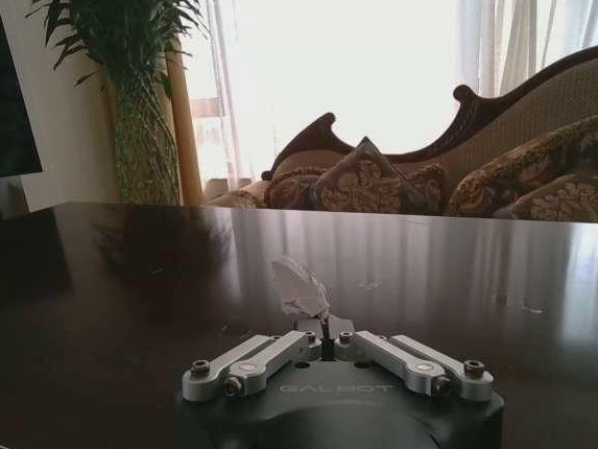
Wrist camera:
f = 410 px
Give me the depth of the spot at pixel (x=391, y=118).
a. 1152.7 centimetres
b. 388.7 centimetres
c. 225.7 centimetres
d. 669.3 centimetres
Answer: c
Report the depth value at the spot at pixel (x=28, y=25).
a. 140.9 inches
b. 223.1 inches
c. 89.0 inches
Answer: c
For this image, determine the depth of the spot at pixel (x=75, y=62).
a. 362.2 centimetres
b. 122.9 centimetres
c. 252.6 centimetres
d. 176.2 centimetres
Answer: c
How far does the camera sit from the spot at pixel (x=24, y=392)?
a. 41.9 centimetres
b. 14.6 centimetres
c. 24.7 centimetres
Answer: c
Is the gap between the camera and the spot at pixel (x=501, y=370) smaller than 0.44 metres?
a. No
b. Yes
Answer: b
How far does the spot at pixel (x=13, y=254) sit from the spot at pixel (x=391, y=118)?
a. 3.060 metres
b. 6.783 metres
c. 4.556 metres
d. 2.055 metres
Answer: d
